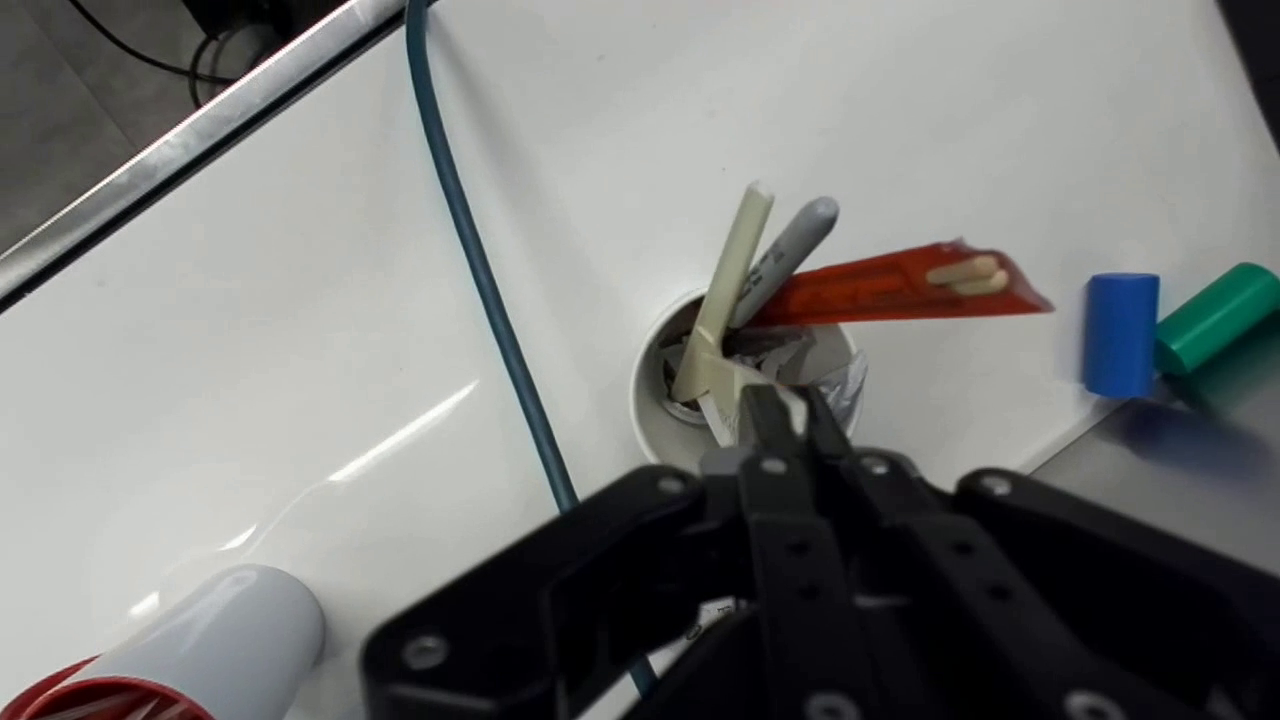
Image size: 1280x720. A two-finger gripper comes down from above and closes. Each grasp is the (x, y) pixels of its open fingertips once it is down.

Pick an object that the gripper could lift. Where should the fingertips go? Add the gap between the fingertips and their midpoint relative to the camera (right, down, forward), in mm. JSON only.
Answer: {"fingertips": [[1062, 309], [1166, 307]], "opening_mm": 56, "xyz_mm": [247, -29, 387]}

